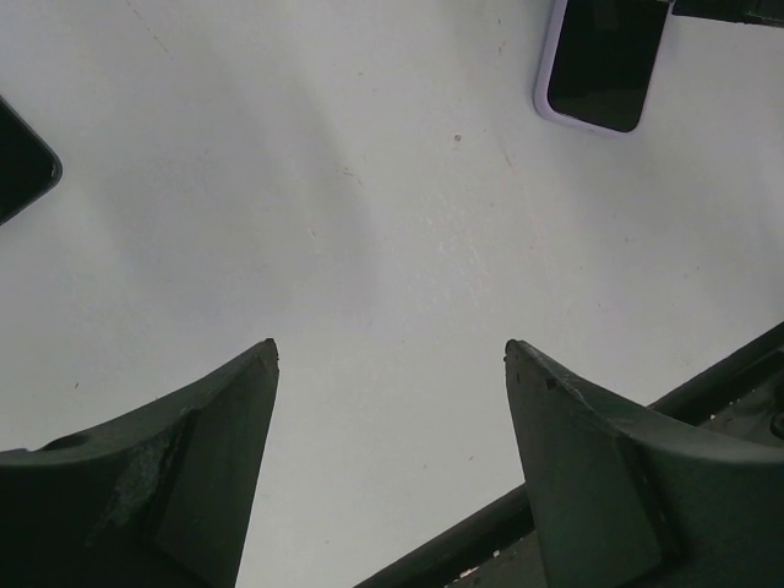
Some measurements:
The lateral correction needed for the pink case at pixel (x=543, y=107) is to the right.
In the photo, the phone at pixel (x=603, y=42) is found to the right of the gripper.
